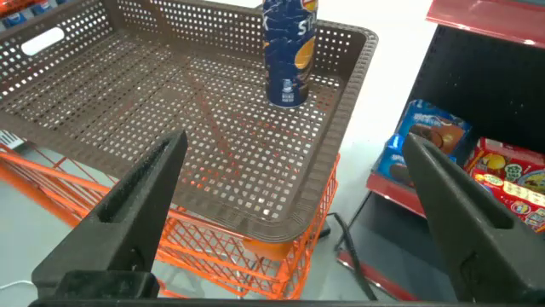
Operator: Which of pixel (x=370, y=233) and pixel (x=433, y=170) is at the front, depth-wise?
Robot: It looks like pixel (x=433, y=170) is nearer.
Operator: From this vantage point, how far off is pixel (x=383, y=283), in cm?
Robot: The depth is 92.4 centimeters.
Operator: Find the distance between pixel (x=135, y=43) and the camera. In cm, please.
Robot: Its depth is about 54.2 centimeters.
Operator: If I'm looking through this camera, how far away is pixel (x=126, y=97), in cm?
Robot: Roughly 44.0 centimeters.
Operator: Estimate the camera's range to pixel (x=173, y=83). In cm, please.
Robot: Close to 45.8 centimeters.
